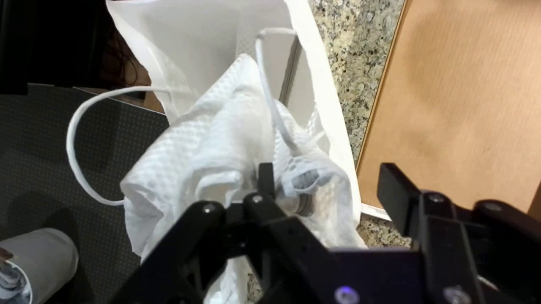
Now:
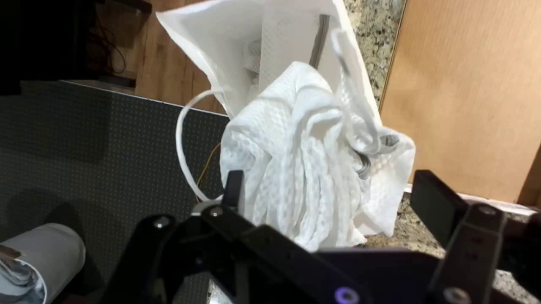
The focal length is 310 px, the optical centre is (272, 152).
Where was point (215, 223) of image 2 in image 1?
on the gripper
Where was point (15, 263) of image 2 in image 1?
[6, 265]
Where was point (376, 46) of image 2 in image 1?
[368, 66]
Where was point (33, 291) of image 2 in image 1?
[19, 296]
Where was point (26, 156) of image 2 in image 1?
[33, 159]
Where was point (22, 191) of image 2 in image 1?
[25, 193]
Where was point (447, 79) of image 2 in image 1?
[441, 104]
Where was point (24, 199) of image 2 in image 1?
[26, 201]
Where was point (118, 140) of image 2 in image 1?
[122, 150]
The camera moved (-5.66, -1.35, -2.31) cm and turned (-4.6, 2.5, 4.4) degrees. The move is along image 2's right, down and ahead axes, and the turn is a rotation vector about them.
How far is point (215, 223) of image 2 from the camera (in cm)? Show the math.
Match in image 1: it moves with the camera, so can't triangulate
Depth ≈ 10.9 cm
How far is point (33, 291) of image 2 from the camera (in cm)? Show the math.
Match in image 1: (19, 296)
Lens distortion: small
With the camera's turn undone = (19, 296) rotated by (4.6, -2.5, -4.4) degrees = (17, 291)
Shift in x = 17 − 33 = -16 px
Pixels from centre = 17 − 272 = -255 px
Depth = (focal length × move right − pixels from centre × move ahead) ÷ shift = (310 × (-5.66) − (-255) × (-2.31)) ÷ (-16) = (-1754.6 − 589.05) ÷ (-16) = -2343.65 ÷ (-16) = 146.5 cm
